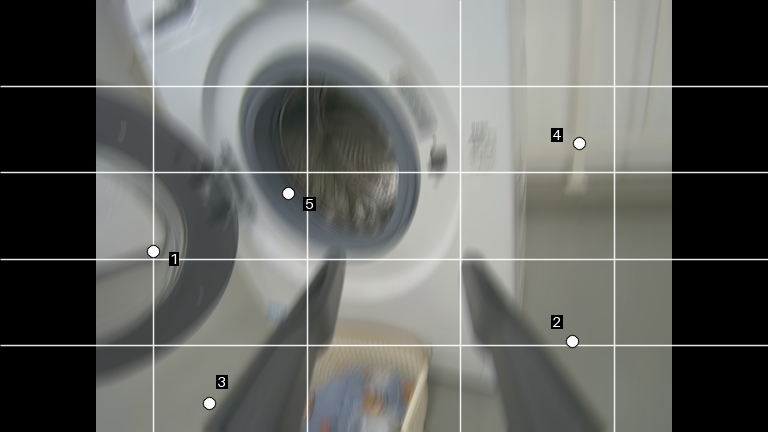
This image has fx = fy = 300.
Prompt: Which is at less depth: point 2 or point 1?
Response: point 1

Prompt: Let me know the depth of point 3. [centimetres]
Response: 64.5 centimetres

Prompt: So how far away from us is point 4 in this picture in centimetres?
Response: 103.0 centimetres

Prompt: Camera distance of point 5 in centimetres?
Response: 59.0 centimetres

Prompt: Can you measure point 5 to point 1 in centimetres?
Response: 23.7 centimetres

